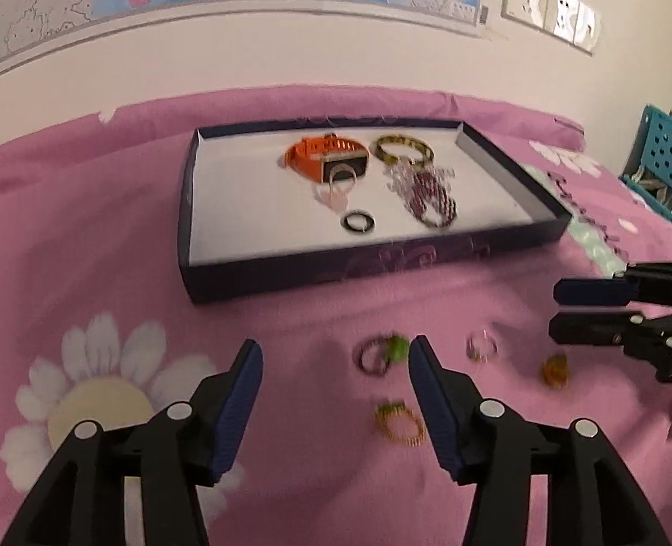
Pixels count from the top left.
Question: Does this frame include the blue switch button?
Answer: nope

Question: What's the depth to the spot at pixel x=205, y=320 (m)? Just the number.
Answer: 0.171

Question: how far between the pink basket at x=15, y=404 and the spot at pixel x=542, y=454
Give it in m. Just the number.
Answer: not in the image

